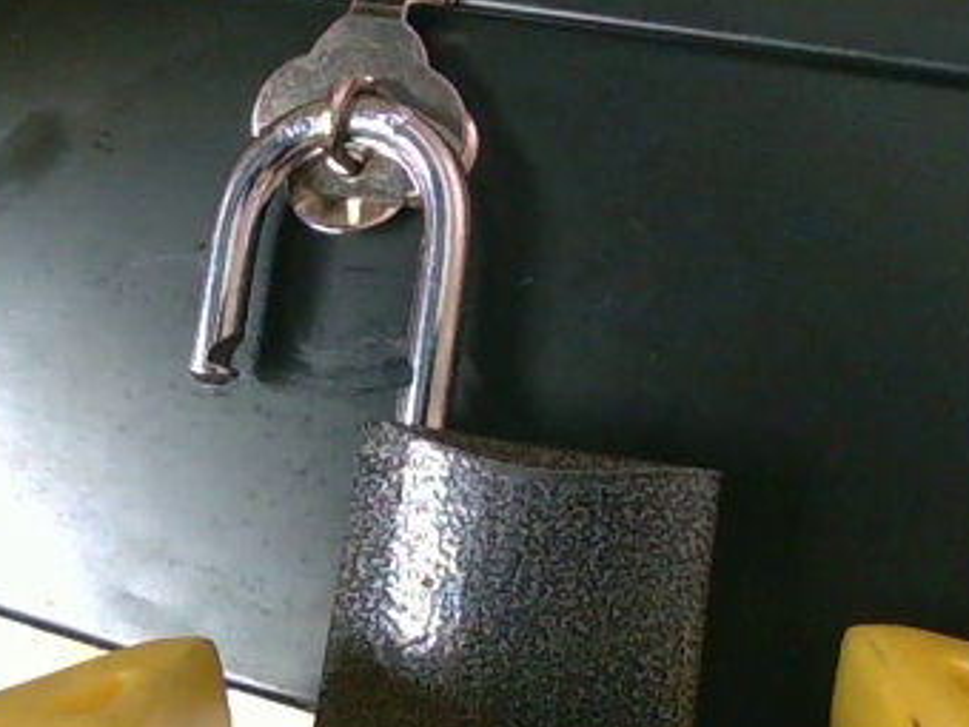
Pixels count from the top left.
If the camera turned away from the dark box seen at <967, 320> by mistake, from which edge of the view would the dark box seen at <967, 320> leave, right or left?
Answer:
right
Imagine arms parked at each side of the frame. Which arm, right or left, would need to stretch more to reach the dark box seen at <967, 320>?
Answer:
left
